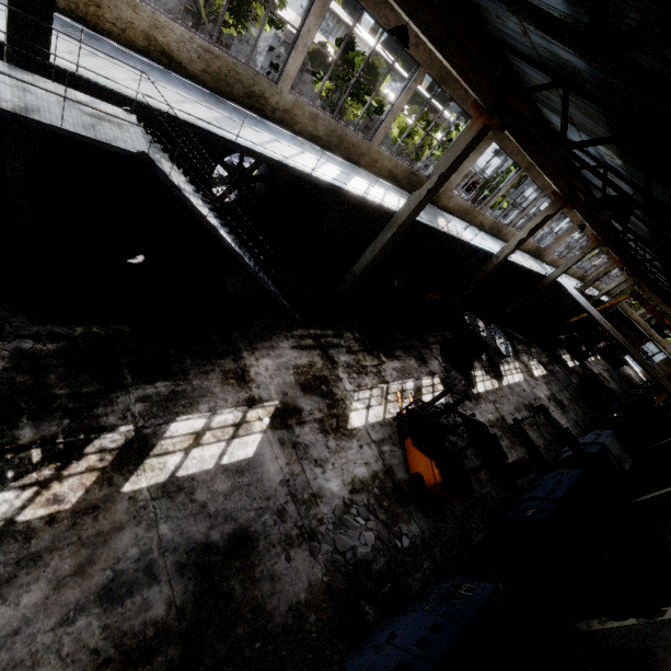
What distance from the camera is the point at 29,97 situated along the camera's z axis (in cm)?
472

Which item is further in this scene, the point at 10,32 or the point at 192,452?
the point at 192,452

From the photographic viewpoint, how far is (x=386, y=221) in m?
16.7

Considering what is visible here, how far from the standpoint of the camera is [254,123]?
9563 mm

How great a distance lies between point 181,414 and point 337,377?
5.09 metres

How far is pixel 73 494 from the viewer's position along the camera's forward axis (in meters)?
5.53

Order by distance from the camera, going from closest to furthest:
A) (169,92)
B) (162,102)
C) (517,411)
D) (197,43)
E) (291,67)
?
(162,102), (169,92), (197,43), (291,67), (517,411)

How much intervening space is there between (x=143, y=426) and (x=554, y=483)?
42.4 feet

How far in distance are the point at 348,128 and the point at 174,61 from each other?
18.3 feet

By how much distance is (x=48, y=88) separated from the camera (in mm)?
5122

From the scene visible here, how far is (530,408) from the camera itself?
18.8 meters

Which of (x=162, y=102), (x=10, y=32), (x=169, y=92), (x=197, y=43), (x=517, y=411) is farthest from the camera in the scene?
(x=517, y=411)

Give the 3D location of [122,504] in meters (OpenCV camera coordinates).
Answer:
(-3.60, 2.85, 5.82)

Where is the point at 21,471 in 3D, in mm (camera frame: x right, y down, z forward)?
(-4884, 2114, 5346)

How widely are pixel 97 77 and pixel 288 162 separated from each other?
4158mm

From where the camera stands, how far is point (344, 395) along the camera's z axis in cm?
1084

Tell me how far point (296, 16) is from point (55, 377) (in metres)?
37.9

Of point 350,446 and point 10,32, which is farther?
point 350,446

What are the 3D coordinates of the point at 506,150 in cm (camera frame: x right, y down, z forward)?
(790, -856, 1648)

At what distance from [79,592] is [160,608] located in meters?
1.15

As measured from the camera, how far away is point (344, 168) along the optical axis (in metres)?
12.0

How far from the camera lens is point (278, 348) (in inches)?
413

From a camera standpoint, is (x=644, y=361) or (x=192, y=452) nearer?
(x=192, y=452)
